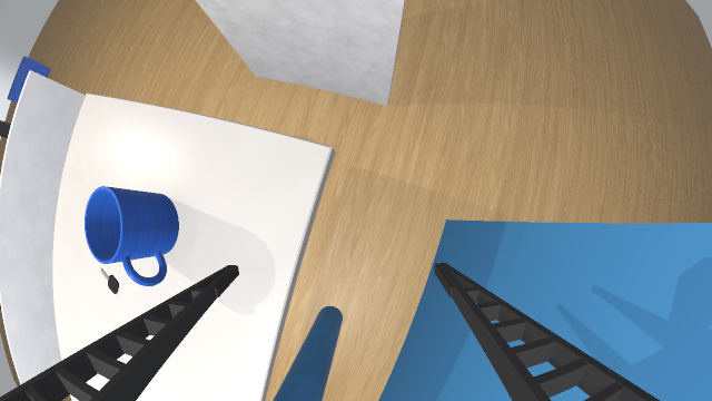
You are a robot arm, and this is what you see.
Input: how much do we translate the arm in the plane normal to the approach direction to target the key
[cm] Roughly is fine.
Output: 36 cm left and 12 cm down
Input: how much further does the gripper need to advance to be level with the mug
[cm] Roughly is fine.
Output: about 10 cm
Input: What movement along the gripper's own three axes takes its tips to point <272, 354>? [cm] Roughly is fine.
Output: 9 cm left, 18 cm down and 13 cm forward
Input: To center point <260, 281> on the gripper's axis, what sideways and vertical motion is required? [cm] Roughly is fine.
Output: 9 cm left and 9 cm down
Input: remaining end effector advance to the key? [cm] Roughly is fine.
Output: about 15 cm
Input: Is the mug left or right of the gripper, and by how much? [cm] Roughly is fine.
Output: 21 cm left
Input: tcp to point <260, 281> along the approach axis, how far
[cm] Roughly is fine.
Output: about 15 cm
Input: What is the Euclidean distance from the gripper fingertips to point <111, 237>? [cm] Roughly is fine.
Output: about 31 cm
